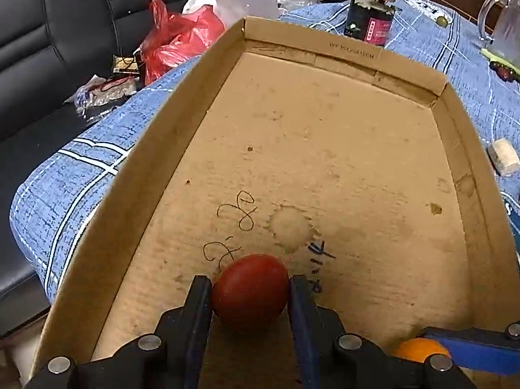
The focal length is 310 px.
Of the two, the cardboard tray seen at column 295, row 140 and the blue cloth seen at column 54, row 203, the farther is the cardboard tray.
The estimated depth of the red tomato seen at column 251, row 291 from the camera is 11 cm.
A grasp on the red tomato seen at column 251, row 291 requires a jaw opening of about 3 cm.
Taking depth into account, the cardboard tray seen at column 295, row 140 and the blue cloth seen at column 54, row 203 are 16 cm apart.
